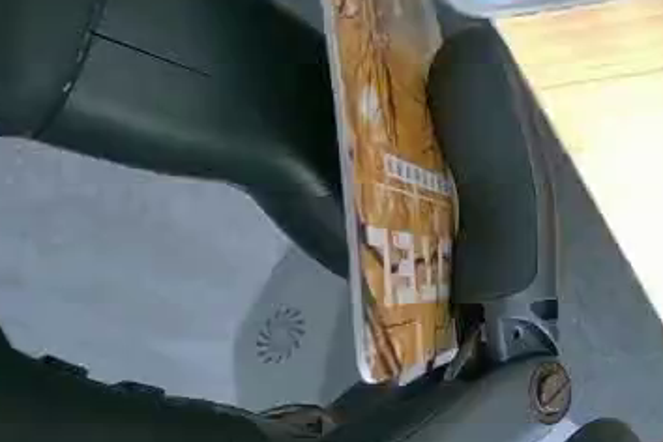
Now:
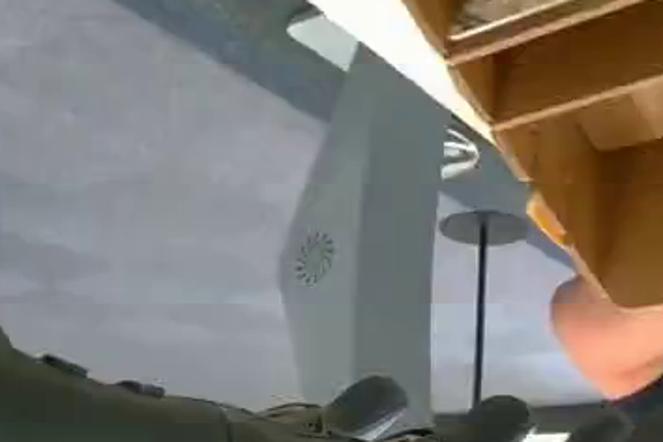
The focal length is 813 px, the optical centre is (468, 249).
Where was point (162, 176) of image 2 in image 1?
[110, 205]
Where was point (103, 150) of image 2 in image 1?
[53, 166]
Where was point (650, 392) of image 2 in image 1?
out of view
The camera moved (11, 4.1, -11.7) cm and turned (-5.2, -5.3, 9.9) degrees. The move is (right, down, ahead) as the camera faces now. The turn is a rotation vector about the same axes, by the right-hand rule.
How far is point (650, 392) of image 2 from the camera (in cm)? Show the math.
Same point in image 1: out of view, so can't triangulate
Estimated depth: about 69.4 cm
